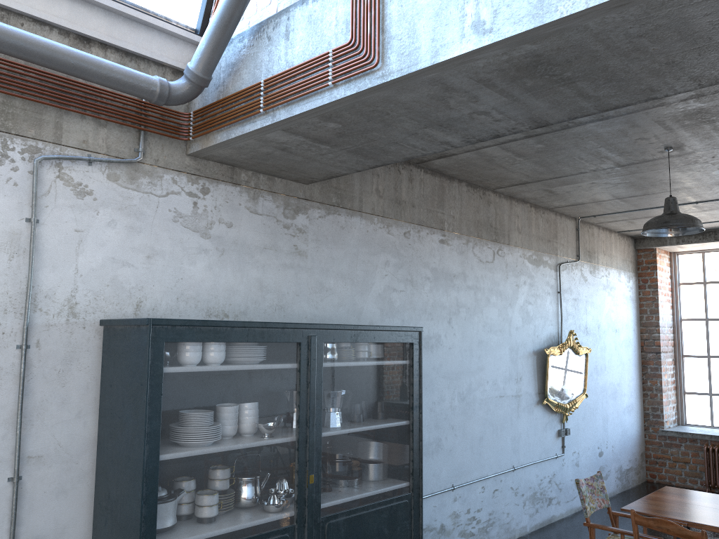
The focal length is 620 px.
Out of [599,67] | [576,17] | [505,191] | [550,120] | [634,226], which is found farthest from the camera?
[634,226]

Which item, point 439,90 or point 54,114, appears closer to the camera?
point 439,90

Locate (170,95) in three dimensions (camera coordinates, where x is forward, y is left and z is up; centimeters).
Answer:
(382, 116, 107)

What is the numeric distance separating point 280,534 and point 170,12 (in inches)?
137

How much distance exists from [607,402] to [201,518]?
708 cm

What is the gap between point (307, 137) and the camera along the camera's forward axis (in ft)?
12.5

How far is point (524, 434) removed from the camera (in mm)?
7222

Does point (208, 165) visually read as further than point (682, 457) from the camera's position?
No

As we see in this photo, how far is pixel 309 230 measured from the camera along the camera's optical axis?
197 inches

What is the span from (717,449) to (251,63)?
8778mm

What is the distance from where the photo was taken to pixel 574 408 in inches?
317

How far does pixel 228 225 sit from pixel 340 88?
1.60 metres

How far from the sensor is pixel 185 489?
342cm

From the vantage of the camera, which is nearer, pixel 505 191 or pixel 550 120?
pixel 550 120

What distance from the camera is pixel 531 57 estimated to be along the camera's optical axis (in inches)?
107

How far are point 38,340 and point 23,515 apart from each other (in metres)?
0.93

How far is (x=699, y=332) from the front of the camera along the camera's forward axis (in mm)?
10217

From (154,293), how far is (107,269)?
34 cm

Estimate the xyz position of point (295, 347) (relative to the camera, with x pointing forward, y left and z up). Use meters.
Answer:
(4.07, 0.42, -0.51)

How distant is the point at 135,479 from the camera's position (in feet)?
10.7

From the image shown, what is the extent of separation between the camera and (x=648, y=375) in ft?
32.7

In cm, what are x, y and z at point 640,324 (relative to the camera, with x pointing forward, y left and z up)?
(1012, -456, -90)

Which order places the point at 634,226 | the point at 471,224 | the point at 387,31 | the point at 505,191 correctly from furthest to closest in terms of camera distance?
the point at 634,226, the point at 505,191, the point at 471,224, the point at 387,31
